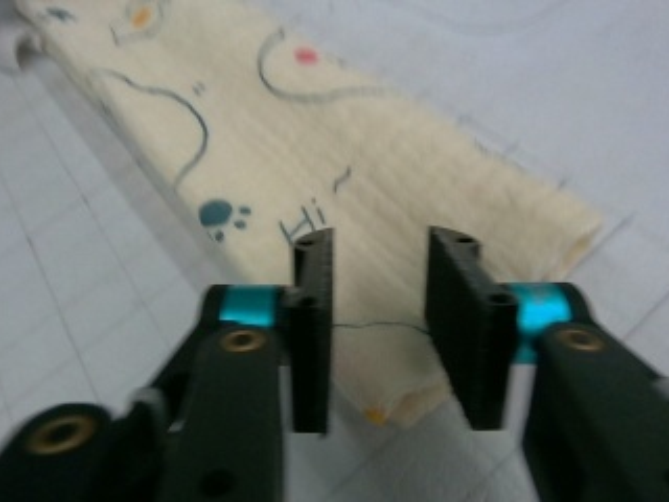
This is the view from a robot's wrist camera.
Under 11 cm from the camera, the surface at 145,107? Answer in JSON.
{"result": false}
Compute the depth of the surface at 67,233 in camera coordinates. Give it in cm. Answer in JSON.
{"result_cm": 16.2}
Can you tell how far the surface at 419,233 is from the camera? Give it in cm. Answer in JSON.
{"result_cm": 10.5}
